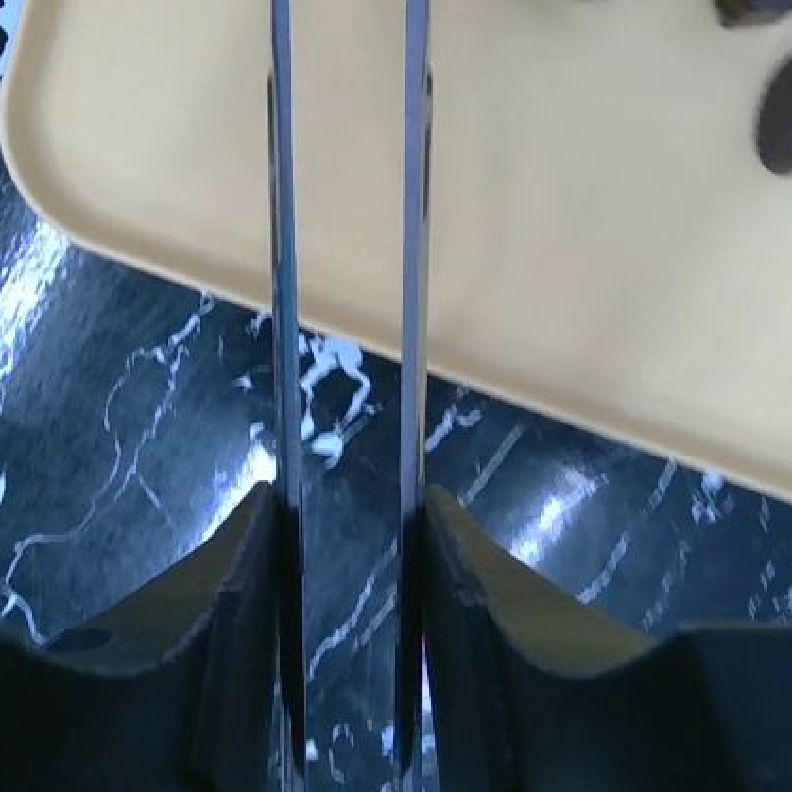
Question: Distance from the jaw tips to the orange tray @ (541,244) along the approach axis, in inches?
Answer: I'd say 4.0 in.

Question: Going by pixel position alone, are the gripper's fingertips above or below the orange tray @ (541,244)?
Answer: In the photo, the gripper's fingertips are below the orange tray @ (541,244).

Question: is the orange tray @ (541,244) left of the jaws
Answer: no

